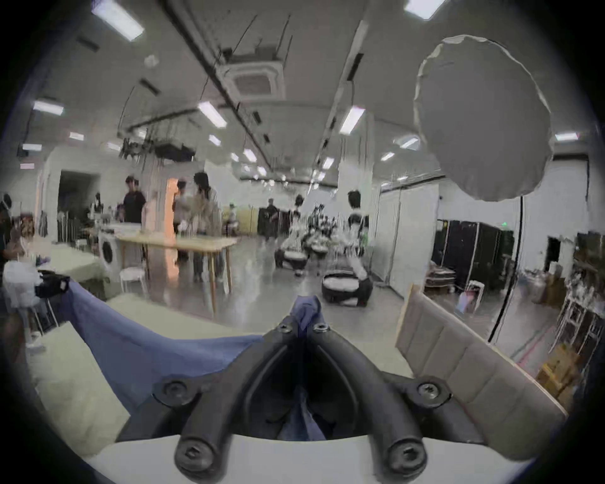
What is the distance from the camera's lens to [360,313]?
211.9cm

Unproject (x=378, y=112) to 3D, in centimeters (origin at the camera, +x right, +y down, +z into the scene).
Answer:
(261.7, -445.8, 473.2)

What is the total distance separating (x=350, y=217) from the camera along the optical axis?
2204 millimetres

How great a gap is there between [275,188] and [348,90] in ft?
16.451

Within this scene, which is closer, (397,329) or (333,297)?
(397,329)

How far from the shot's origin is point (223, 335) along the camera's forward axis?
0.855 m

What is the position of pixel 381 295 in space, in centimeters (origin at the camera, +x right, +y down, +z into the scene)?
(130.8, 88.3, 269.9)

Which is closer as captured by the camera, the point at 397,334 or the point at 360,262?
the point at 397,334

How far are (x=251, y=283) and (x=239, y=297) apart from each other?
535 mm

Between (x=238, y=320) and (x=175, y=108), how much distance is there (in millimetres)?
6237

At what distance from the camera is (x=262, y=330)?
167.3 cm

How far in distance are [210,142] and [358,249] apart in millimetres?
8456

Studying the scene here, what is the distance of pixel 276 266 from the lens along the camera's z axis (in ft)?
12.431

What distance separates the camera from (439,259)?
3395mm

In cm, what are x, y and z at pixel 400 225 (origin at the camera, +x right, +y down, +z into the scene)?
(170.6, -29.5, 280.4)

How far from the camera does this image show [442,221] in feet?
11.190

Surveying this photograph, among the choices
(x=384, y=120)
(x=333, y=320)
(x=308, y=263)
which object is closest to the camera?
(x=333, y=320)

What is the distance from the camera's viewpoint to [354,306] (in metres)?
2.310

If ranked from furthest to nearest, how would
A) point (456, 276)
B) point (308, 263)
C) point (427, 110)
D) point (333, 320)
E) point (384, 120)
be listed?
point (384, 120) > point (308, 263) > point (456, 276) > point (333, 320) > point (427, 110)

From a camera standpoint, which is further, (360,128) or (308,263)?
(360,128)

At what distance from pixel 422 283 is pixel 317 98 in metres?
5.780

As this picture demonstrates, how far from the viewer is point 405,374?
1.973 ft

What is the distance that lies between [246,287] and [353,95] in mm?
5867
